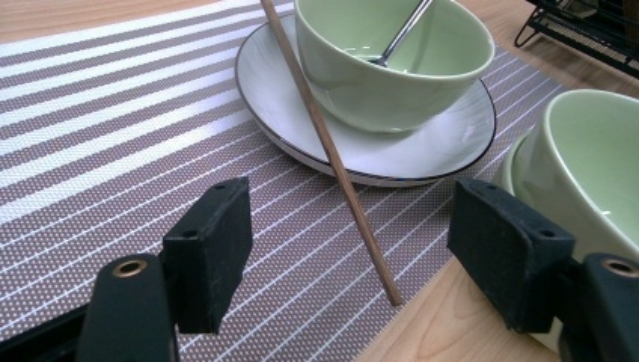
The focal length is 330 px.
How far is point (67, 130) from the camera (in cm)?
19.6
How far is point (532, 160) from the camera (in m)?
0.129
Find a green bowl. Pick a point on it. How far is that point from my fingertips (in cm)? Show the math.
Where the fingertips would meet: pixel (348, 203), depth: about 11.4 cm
Green bowl: pixel (380, 98), depth: about 17.6 cm
Forward = object depth - fingertip depth = 17.6 - 11.4 = 6.2 cm
Right of the fingertips: about 2.3 cm
Down from the fingertips: about -5.2 cm
Total distance = sqrt(forward^2 + right^2 + down^2) = sqrt(6.2^2 + 2.3^2 + (-5.2)^2) = 8.4 cm
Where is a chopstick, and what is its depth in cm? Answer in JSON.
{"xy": [394, 296], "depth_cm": 12.9}
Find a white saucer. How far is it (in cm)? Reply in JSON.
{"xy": [391, 160], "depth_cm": 21.3}
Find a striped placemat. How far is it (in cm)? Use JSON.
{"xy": [130, 130], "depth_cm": 20.4}
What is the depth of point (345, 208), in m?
0.196
